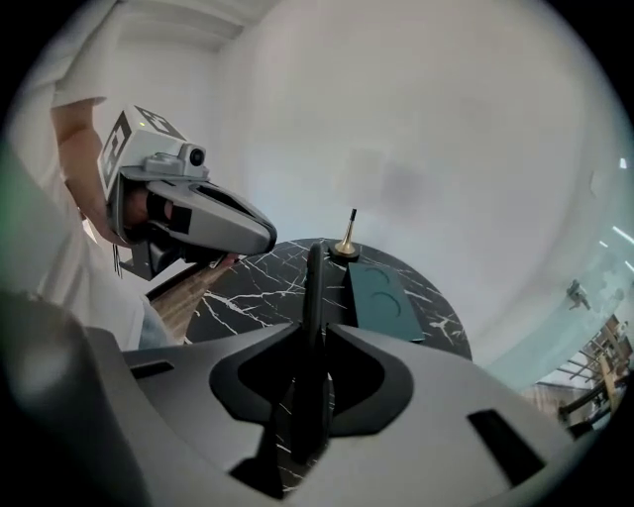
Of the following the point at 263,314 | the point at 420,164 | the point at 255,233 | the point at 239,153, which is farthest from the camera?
the point at 239,153

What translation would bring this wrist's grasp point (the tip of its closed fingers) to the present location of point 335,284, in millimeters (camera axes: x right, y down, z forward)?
(60, 51, 350)

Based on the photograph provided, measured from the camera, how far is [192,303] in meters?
1.140

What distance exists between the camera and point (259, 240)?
0.113 metres

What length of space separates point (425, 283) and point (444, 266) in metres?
0.147

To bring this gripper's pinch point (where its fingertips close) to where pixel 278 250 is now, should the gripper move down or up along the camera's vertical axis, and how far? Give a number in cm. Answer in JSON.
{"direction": "up", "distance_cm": 5.8}

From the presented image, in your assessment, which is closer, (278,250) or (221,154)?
(278,250)

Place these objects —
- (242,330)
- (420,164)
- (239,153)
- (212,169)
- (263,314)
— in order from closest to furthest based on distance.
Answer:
1. (242,330)
2. (263,314)
3. (420,164)
4. (239,153)
5. (212,169)

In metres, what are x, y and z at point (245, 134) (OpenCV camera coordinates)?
(-0.448, -0.718, 0.723)

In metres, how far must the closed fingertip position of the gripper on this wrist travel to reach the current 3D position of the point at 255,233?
0.079

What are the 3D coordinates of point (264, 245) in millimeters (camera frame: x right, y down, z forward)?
(-43, -5, 116)

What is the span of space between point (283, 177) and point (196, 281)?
1476 millimetres

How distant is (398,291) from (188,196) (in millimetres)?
441

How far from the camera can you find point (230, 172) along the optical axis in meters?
0.934

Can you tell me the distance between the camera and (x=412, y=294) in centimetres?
44.9

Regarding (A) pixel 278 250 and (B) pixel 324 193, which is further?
(B) pixel 324 193

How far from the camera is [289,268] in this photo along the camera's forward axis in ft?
1.608

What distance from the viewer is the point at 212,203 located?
0.350ft

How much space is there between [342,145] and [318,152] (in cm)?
11.4

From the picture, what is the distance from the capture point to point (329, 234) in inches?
29.46

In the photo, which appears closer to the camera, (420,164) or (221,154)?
(420,164)

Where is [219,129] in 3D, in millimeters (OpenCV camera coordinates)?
(-731, -904, 800)

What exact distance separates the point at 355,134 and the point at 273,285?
628 mm

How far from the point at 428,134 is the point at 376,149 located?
0.650 feet

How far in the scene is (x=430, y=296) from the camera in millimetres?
447

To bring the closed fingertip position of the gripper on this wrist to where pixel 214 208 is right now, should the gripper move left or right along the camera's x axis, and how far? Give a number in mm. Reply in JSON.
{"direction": "left", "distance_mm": 75}

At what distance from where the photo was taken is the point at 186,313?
3.456ft
